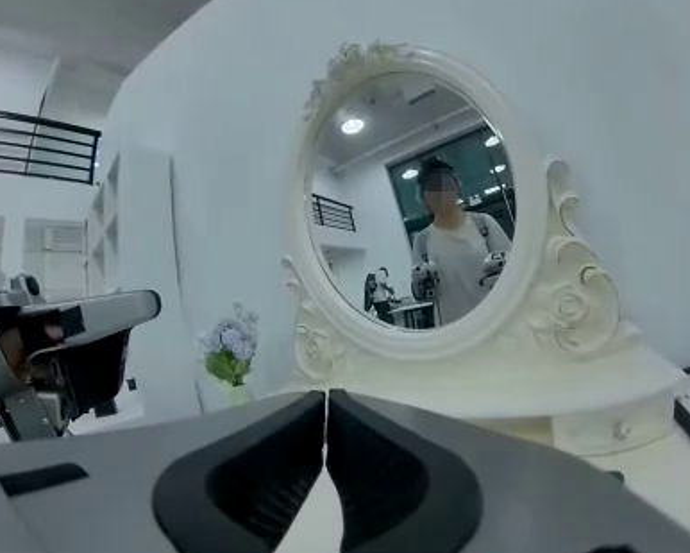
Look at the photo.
1. What's the range from the camera to the surface at (431, 165), in cm?
approx. 51.3 cm
2. From the camera's viewpoint, is the surface at (370, 61) closer in than the surface at (231, 217)? True or false?
true
3. How far is the surface at (181, 262) from me, looking through this camera, in cm?
approx. 103.1 cm
4. Which of the surface at (154, 405) or the surface at (290, 297) is the shorter distance from the camera?
the surface at (290, 297)
5. I want to know how far the surface at (258, 274) is from the camera. Answer in cm.
approx. 75.2 cm
